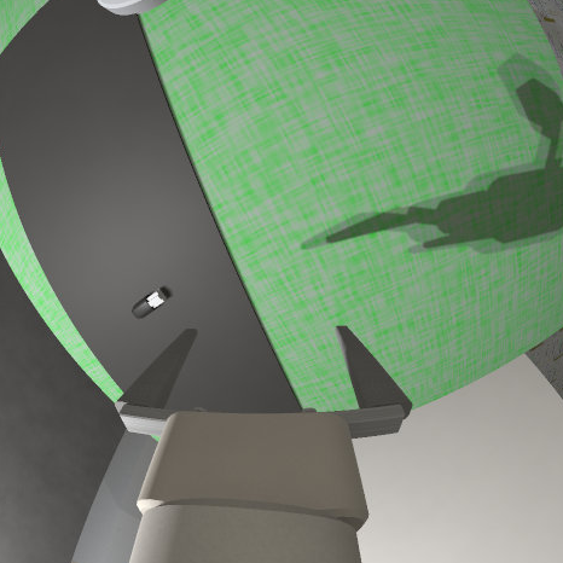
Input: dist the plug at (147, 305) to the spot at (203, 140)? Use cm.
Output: 15.2 cm.
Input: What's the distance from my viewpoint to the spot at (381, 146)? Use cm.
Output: 18.3 cm.
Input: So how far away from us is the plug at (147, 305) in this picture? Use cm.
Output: 23.1 cm.
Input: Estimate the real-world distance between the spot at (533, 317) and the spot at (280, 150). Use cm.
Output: 35.2 cm.
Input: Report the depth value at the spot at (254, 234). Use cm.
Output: 21.7 cm.
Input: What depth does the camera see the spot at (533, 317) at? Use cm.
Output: 23.7 cm.
